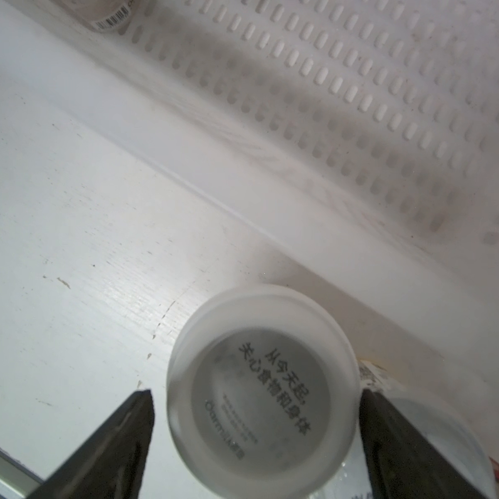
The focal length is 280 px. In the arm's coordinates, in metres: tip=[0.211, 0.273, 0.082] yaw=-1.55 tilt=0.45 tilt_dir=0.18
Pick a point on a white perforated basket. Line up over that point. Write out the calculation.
White perforated basket: pixel (421, 137)
Spot straight below the gripper: (252, 397)
Offset right in the picture ≈ 0.089 m
Offset up in the picture ≈ 0.107 m
Picture right, in the arm's axes = (cos(yaw), sin(yaw)) = (cos(-1.55), sin(-1.55)) = (0.021, -1.000)
Picture up, in the arm's axes = (-sin(yaw), cos(yaw)) = (1.000, 0.021)
Move = offset right * picture right + offset up * picture up = 0.089 * (0.021, -1.000) + 0.107 * (1.000, 0.021) = (0.109, -0.087) m
Goal = tip + move = (0.211, 0.273) + (0.109, -0.087) = (0.320, 0.186) m
Distance to move = sqrt(0.109^2 + (-0.087)^2) = 0.139 m
Lined up already (within 0.02 m)? 0.139 >= 0.02, so no
